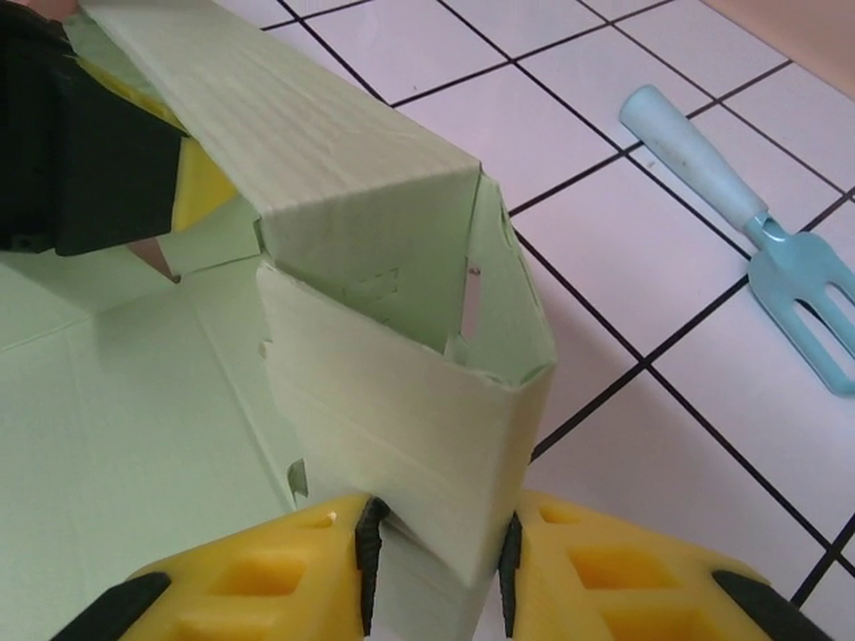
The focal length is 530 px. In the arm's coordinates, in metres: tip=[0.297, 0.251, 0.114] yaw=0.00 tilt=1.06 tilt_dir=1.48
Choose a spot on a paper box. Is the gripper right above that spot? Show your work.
Paper box: pixel (381, 354)
Where the gripper would land: (438, 520)
Gap right in the image ≈ -0.013 m
Gap up in the image ≈ 0.013 m
Image right, in the arm's axes = (cos(yaw), sin(yaw)) = (cos(0.00), sin(0.00)) = (1.000, 0.000)
Image up, in the arm's axes = (-sin(yaw), cos(yaw)) = (0.000, 1.000)
Move = gap right * image right + gap up * image up = -0.013 * (1.000, 0.000) + 0.013 * (0.000, 1.000) = (-0.013, 0.013) m
Target = tip + move = (0.297, 0.251) + (-0.013, 0.013) = (0.284, 0.264) m
Distance to move = sqrt((-0.013)^2 + 0.013^2) = 0.018 m
Lined up (within 0.02 m)? 0.018 < 0.02, so yes
